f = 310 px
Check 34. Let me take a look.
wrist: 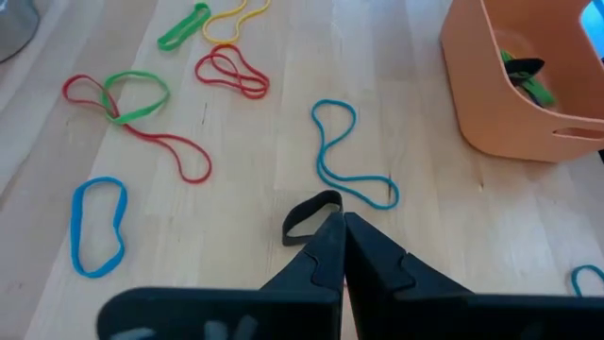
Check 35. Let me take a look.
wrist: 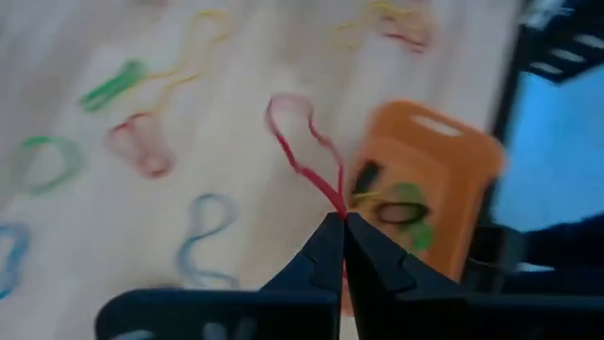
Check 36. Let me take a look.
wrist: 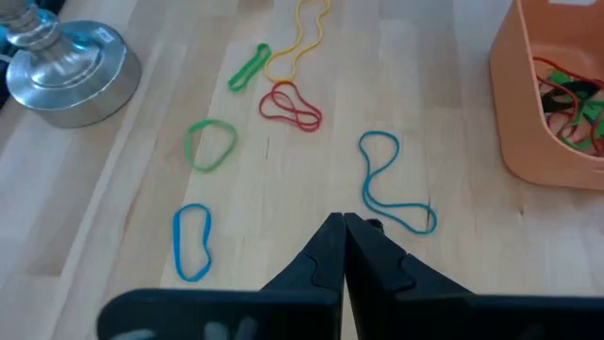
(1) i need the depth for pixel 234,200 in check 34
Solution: 23.5 centimeters
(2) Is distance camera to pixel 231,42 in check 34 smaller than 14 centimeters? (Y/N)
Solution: N
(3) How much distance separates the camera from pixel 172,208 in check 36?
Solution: 29.6 centimeters
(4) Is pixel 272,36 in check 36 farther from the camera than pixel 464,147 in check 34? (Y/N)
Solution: Y
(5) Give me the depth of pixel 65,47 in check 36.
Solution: 30.8 centimeters
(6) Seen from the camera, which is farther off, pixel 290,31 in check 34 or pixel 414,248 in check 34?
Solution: Pixel 290,31 in check 34
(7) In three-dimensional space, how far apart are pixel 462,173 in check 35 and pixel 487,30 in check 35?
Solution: 22.1 centimeters
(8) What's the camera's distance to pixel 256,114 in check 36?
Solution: 33.7 centimeters
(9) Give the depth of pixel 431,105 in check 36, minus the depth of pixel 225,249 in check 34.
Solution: 11.8 centimeters
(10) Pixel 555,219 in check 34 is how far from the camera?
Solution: 26.6 centimeters
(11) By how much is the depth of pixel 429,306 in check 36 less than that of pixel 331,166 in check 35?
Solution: 31.0 centimeters
